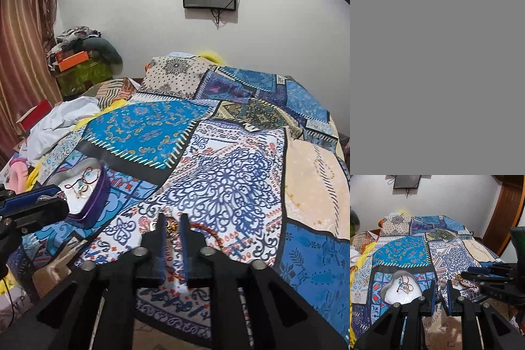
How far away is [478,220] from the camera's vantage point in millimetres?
1697

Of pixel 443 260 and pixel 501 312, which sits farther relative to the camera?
pixel 443 260

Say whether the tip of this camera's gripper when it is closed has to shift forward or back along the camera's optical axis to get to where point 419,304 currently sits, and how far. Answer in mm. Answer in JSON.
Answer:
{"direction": "back", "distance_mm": 59}

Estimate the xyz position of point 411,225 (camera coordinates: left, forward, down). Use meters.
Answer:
(0.204, 0.580, -0.286)

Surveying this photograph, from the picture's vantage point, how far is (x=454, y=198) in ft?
3.927

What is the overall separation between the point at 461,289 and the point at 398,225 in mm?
569

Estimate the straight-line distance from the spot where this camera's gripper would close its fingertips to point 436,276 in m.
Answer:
0.109

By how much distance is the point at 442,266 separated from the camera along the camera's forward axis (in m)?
0.255

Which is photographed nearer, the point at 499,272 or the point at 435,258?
the point at 499,272

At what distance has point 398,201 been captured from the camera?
97.6 centimetres

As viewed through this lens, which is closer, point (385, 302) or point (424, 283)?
point (385, 302)

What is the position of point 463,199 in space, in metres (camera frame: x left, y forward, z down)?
(-0.502, 1.246, -1.253)

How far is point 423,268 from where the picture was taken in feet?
0.875

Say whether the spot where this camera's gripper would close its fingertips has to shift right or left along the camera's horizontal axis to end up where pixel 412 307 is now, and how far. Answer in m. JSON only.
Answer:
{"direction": "left", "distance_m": 0.030}

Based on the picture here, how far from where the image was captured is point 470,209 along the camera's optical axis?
1.441 m

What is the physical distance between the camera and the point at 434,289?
9.9 centimetres

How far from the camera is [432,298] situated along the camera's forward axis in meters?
0.083

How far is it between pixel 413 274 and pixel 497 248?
1.940m

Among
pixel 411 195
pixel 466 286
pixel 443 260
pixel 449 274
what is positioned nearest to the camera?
pixel 466 286

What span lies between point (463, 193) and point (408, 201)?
1041 millimetres

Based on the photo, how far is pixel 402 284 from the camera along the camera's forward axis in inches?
7.24

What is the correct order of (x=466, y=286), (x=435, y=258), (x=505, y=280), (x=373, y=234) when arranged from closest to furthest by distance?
(x=505, y=280), (x=466, y=286), (x=435, y=258), (x=373, y=234)

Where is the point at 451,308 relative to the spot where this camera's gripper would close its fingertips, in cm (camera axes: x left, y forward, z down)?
(-0.7, -6.0, 1.1)

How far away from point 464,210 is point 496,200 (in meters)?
1.084

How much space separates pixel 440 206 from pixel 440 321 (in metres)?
1.616

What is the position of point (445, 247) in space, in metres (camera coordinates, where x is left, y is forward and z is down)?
(-0.035, 0.355, -0.064)

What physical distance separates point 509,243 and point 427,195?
60.93 inches
